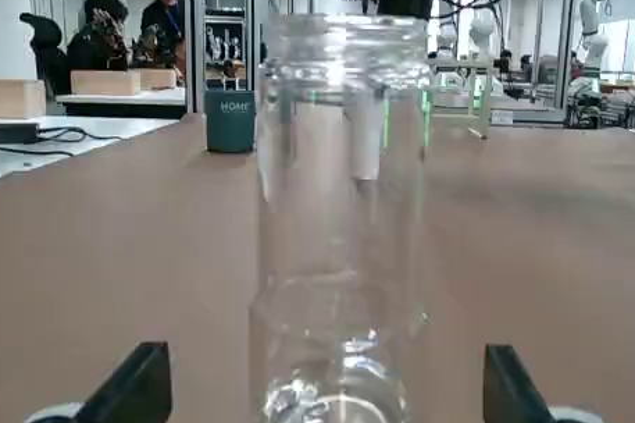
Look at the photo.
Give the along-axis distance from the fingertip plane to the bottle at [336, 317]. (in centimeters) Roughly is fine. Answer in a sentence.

Measured along the approach axis, the fingertips are short of the bottle at [336, 317] by 1 centimeter.

